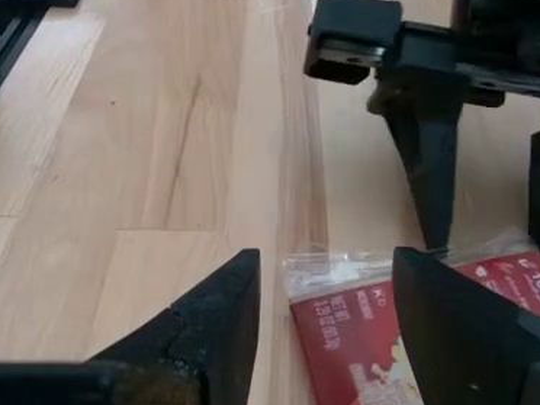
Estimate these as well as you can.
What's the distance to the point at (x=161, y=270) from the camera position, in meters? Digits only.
0.196
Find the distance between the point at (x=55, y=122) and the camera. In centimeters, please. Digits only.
24.9
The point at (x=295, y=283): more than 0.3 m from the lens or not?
No
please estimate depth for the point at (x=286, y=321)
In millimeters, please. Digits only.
183
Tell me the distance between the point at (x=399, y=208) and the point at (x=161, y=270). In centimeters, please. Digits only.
11.0
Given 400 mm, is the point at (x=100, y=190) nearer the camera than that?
Yes
